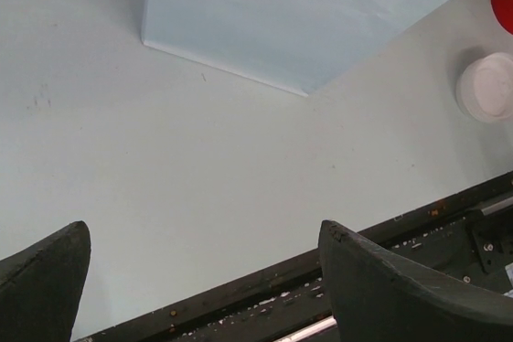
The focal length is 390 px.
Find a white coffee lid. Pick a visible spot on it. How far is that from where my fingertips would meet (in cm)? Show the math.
Where the fingertips would meet: pixel (203, 228), depth ≈ 14.9 cm
White coffee lid: pixel (492, 88), depth ≈ 53.2 cm
Ahead = object depth − fingertip depth = 53.2 − 14.9 = 38.3 cm
Right of the fingertips ≈ 39.1 cm
Down from the fingertips ≈ -14.6 cm
Distance = √(ahead² + right² + down²) = √(38.3² + 39.1² + (-14.6)²) = 56.6 cm
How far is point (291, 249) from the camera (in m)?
0.47
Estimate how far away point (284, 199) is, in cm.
47.7
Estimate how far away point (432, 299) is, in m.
0.07
